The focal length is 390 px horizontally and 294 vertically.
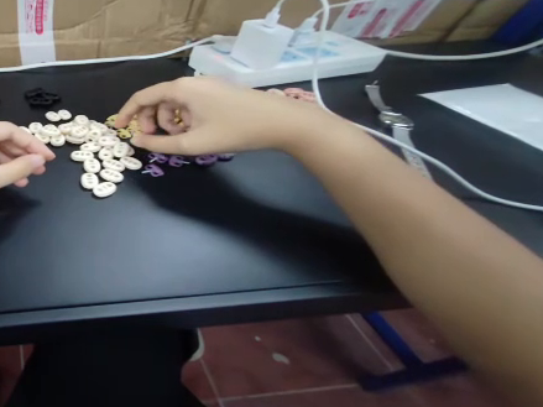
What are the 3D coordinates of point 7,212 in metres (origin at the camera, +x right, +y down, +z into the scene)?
(-0.164, 0.018, 0.242)

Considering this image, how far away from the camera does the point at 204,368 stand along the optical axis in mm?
1051

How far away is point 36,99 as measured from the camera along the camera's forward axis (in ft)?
1.138

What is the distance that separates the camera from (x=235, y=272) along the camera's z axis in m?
0.320

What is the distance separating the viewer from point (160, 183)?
32.3cm

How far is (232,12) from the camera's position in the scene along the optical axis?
0.497 metres

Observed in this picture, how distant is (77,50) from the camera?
0.433m

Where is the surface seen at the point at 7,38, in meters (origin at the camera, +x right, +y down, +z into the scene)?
(-0.270, -0.254, 0.368)

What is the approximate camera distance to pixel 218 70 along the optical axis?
0.469 metres

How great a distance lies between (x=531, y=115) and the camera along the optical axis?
1.862 feet

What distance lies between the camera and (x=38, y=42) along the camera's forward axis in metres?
0.394

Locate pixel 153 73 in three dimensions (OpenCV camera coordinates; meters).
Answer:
(-0.125, -0.224, 0.515)
